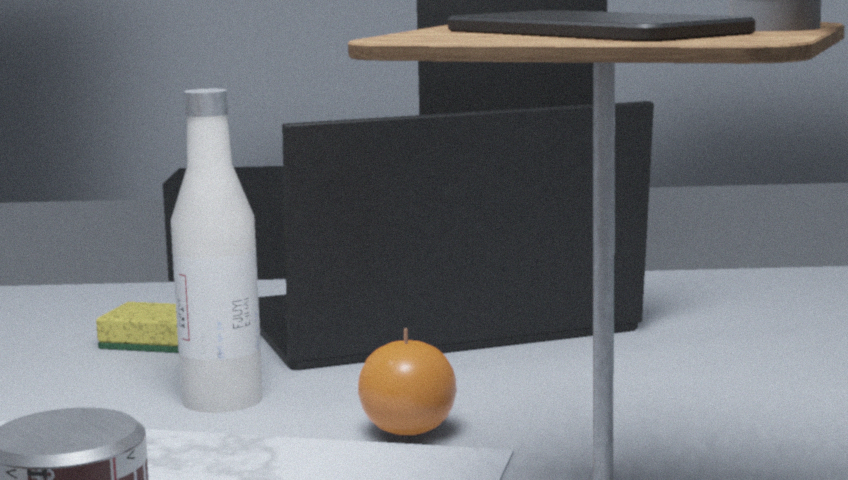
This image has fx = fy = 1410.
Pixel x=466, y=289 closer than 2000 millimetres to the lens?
Yes.
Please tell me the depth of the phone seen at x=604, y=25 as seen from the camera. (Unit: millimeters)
About 646 millimetres from the camera.
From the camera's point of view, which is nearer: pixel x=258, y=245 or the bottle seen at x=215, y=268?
The bottle seen at x=215, y=268 is closer to the camera.
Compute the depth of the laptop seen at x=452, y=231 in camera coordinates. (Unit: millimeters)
1127 millimetres or so.
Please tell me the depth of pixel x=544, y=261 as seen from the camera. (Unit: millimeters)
Estimated at 1162 millimetres.
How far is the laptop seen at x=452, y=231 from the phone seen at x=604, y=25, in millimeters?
Somewhere around 494 millimetres.
